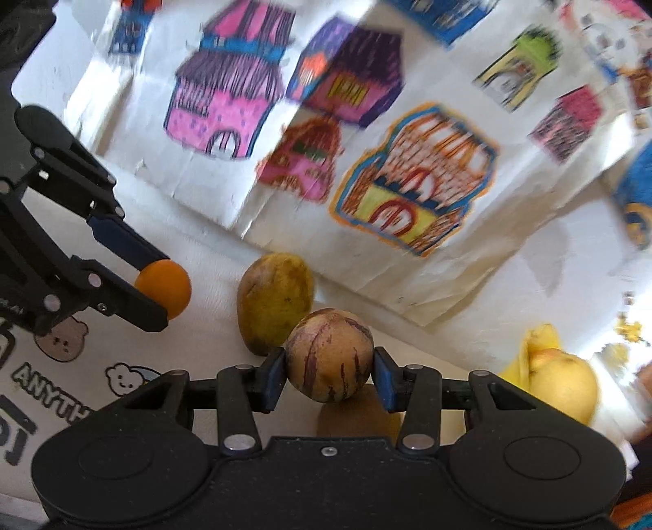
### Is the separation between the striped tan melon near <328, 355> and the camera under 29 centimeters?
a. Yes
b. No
a

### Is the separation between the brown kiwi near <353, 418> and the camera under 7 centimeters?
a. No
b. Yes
a

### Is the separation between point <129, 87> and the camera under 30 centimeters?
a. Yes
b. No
a

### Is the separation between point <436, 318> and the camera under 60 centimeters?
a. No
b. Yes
b

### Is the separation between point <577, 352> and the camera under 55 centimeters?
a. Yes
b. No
a

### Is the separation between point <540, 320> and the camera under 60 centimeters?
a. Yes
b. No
a

